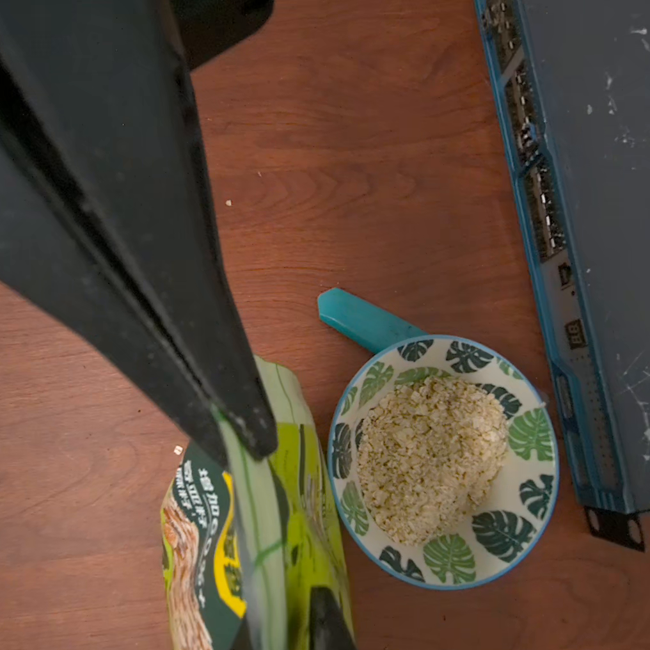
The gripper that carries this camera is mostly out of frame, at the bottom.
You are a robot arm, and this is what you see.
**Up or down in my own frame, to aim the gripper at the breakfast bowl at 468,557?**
down

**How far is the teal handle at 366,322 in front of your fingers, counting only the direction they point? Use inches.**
about 8.1 inches

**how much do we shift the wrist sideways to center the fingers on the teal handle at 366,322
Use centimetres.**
right 4.3 centimetres

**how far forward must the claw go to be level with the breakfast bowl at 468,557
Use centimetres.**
about 10.7 centimetres

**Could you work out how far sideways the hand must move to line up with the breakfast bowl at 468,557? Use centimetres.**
right 9.3 centimetres

